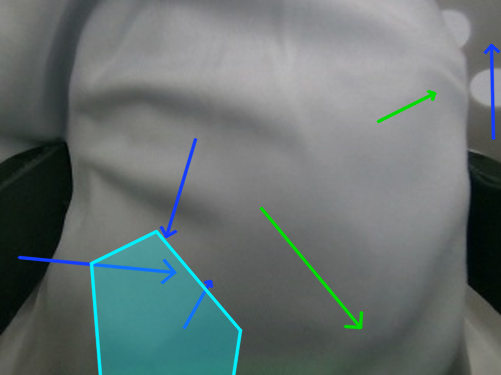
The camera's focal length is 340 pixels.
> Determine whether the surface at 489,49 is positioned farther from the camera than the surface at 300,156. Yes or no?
yes
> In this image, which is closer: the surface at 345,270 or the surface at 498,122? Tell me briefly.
Should be the surface at 345,270.
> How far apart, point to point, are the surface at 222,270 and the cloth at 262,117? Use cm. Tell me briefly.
I get 3.1 cm.
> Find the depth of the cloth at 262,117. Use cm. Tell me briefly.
6.6 cm.
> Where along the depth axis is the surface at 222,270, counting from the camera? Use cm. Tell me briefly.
Depth: 6.6 cm.
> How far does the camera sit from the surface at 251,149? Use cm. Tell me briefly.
It's roughly 6.6 cm from the lens.
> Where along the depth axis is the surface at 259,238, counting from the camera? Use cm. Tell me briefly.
Depth: 6.5 cm.
